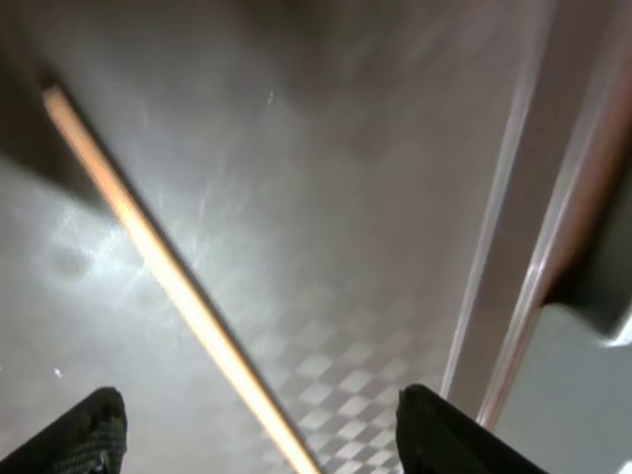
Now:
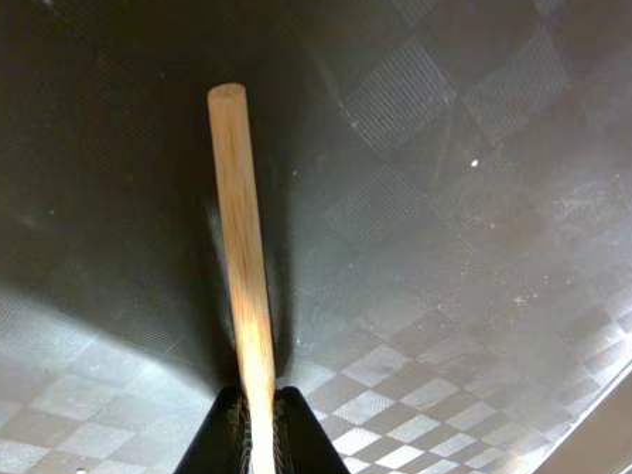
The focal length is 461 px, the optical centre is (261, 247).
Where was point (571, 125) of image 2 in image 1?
[322, 77]
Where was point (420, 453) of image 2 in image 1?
[329, 361]
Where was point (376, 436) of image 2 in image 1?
[284, 341]
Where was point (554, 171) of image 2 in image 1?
[326, 109]
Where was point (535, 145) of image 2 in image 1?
[303, 92]
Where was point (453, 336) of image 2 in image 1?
[308, 241]
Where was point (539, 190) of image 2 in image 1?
[321, 122]
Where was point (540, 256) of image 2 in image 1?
[346, 172]
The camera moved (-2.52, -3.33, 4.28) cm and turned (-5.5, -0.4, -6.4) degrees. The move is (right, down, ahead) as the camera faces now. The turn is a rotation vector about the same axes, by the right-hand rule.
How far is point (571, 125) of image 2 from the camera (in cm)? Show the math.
Match in image 1: (322, 77)
Lens distortion: small
Without the rotation = (322, 77) rotated by (5.5, 0.4, 6.4) degrees = (350, 33)
Disparity in x = 350 − 571 = -221 px
Pixels from centre = 350 − 261 = 89 px
Depth = (focal length × move right − pixels from centre × move ahead) / disparity = (461 × (-2.52) − 89 × 4.28) / (-221) = (-1161.72 − 380.92) / (-221) = -1542.64 / (-221) = 7.0 cm
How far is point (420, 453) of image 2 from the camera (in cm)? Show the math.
Match in image 1: (329, 361)
Lens distortion: small
Without the rotation = (329, 361) rotated by (5.5, 0.4, 6.4) degrees = (320, 322)
Disparity in y = 322 − 453 = -131 px
Pixels from centre = 322 − 247 = 75 px
Depth = (focal length × move down − pixels from centre × move ahead) / disparity = (461 × (-3.33) − 75 × 4.28) / (-131) = (-1535.13 − 321) / (-131) = -1856.13 / (-131) = 14.2 cm
